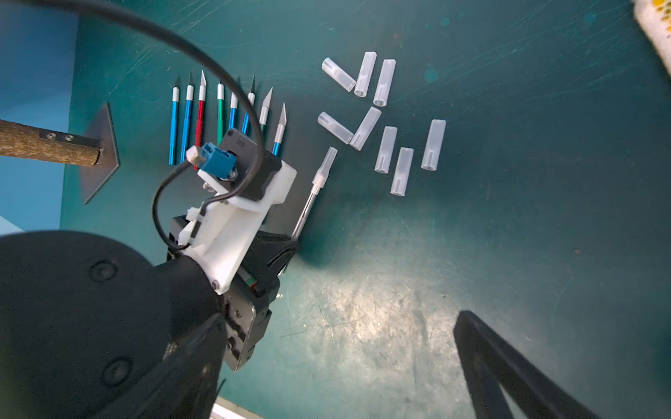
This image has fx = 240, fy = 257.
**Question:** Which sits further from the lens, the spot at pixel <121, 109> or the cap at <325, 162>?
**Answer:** The spot at pixel <121, 109>.

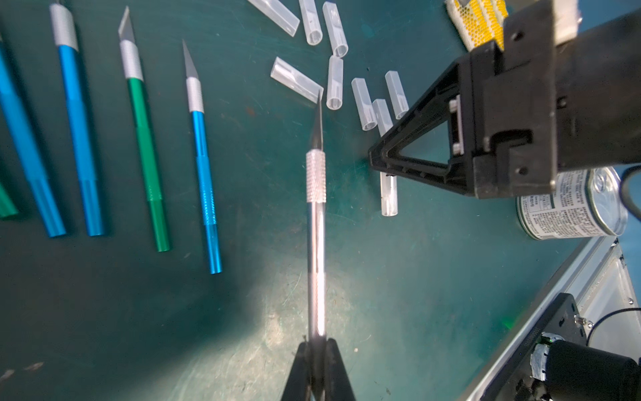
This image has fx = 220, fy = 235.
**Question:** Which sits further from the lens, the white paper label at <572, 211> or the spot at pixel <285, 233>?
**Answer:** The white paper label at <572, 211>.

